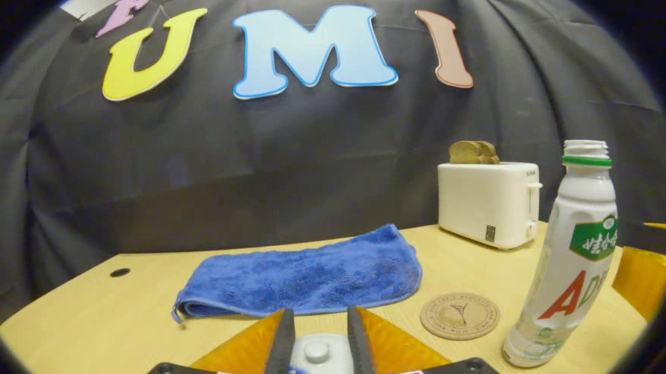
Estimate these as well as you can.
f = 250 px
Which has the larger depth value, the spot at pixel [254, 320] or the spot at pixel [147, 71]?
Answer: the spot at pixel [147, 71]
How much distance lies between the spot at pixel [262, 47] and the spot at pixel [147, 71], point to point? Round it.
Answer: approx. 33 cm
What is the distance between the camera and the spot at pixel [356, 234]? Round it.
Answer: approx. 61 cm
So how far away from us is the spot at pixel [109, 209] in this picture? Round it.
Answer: approx. 50 cm
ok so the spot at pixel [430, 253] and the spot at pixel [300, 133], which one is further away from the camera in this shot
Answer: the spot at pixel [300, 133]
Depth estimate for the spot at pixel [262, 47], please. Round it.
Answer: approx. 52 cm
